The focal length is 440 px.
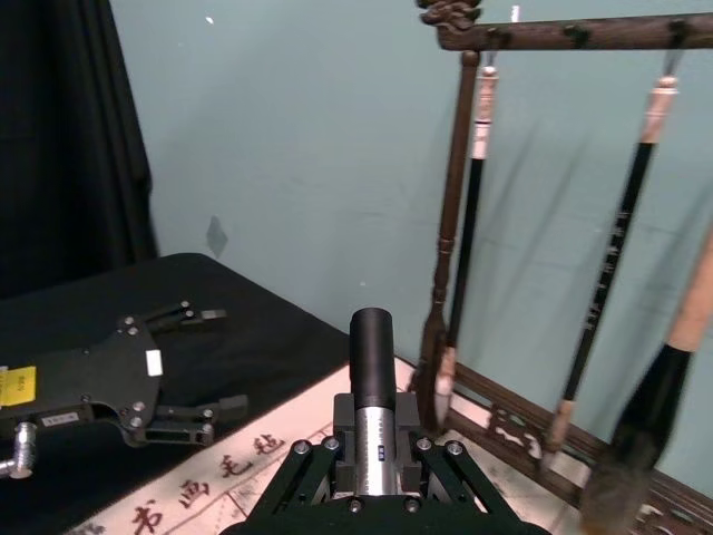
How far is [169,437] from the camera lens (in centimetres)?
27.0

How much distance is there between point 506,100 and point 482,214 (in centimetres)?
10.1

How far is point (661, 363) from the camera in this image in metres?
0.22

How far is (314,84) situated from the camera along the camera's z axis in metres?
0.50

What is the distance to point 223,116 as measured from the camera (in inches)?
25.05

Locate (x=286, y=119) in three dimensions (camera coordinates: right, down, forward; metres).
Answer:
(-0.088, -0.186, 0.547)

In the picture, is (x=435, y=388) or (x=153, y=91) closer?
(x=435, y=388)

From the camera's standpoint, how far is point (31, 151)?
0.77 m

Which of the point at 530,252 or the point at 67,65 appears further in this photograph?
the point at 67,65

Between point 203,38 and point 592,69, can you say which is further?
point 203,38

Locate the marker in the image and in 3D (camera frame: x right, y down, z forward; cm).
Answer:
(373, 353), at (0.6, 3.2, 16.4)

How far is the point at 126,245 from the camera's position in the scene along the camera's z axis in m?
0.89

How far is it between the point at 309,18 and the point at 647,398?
0.47 metres

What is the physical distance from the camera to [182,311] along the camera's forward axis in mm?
332

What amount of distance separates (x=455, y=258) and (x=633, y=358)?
6.53 inches

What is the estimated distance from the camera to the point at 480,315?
0.44 m

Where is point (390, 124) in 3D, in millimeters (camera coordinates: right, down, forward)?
(34, -148, 449)

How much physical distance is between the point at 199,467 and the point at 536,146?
0.39 m
